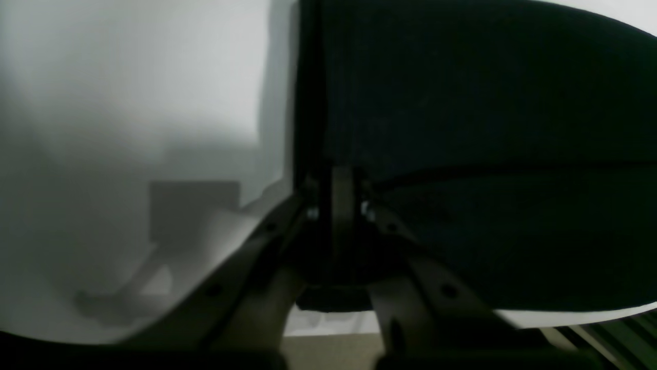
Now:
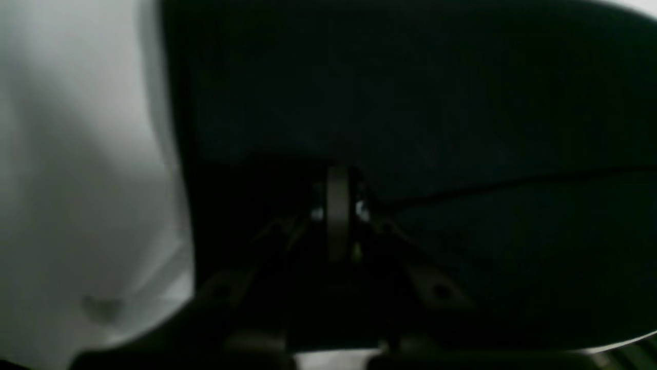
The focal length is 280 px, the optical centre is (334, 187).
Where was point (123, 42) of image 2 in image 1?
[243, 32]
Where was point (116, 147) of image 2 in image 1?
[222, 122]
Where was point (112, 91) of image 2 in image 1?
[227, 73]
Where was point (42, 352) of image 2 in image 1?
[112, 317]
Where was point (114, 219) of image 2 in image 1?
[209, 187]
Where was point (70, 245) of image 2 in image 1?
[163, 211]
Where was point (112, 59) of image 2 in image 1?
[231, 46]
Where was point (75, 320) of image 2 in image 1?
[153, 284]
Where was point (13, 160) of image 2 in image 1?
[123, 130]
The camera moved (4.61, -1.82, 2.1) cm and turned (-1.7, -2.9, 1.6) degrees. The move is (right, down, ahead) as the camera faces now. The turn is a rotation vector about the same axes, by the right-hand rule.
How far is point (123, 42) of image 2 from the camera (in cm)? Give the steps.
Match in image 1: (243, 32)
Lens distortion: small
Corrected for the turn = (243, 32) rotated by (1.7, 2.9, -1.6) degrees = (253, 26)
Parallax in x = 253 − 123 = 130 px
Pixels from centre = 253 − 334 = -81 px
Depth = (focal length × move right − pixels from centre × move ahead) / parallax = (280 × 4.61 − (-81) × 2.1) / 130 = (1290.8 − (-170.1)) / 130 = 1460.9 / 130 = 11.2 cm
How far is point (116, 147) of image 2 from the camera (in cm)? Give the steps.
Match in image 1: (222, 122)
Lens distortion: small
Corrected for the turn = (222, 122) rotated by (1.7, 2.9, -1.6) degrees = (236, 117)
Parallax in x = 236 − 116 = 120 px
Pixels from centre = 236 − 334 = -98 px
Depth = (focal length × move right − pixels from centre × move ahead) / parallax = (280 × 4.61 − (-98) × 2.1) / 120 = (1290.8 − (-205.8)) / 120 = 1496.6 / 120 = 12.5 cm
